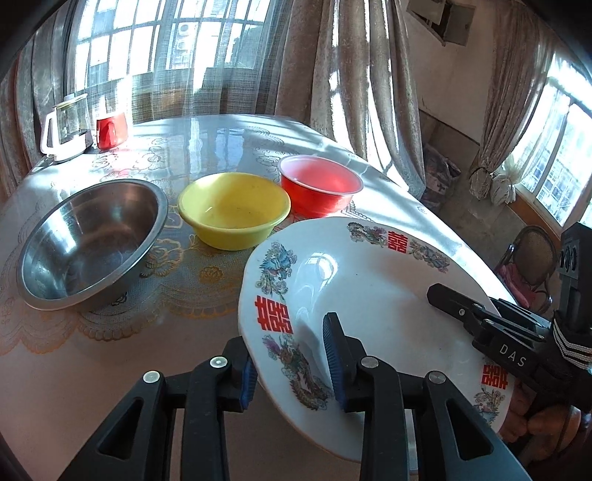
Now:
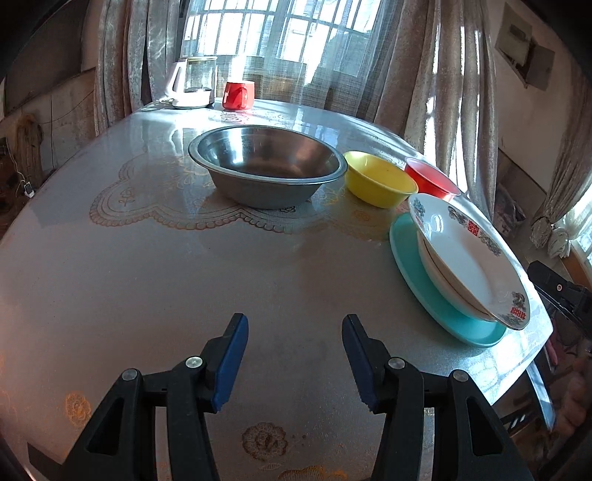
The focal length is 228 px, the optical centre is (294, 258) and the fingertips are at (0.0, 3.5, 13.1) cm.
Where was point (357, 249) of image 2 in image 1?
[194, 343]
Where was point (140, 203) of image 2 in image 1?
[13, 323]
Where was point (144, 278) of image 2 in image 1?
out of view
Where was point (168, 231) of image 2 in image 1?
[32, 356]
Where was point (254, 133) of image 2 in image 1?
[72, 207]
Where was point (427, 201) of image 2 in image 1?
[299, 235]
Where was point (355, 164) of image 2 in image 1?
[201, 198]
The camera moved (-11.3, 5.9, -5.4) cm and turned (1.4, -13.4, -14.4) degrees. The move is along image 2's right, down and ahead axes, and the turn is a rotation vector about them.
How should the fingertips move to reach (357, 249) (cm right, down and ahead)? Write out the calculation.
In image 1: (194, 343)
Lens distortion: too large to triangulate
Depth ≈ 21.9 cm
Right of the camera ≈ 6.3 cm
Down from the camera ≈ -0.8 cm
From the fingertips = (right, down, depth) − fingertips = (6.3, -0.8, 21.9) − (0.0, 3.5, 13.1) = (6.3, -4.3, 8.8) cm
Between the fingers? no
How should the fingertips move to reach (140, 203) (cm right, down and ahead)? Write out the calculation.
In image 1: (13, 323)
Lens distortion: too large to triangulate
Depth ≈ 20.4 cm
Right of the camera ≈ -17.0 cm
Down from the camera ≈ -6.0 cm
From the fingertips = (right, down, depth) − fingertips = (-17.0, -6.0, 20.4) − (0.0, 3.5, 13.1) = (-17.0, -9.5, 7.3) cm
Between the fingers? no
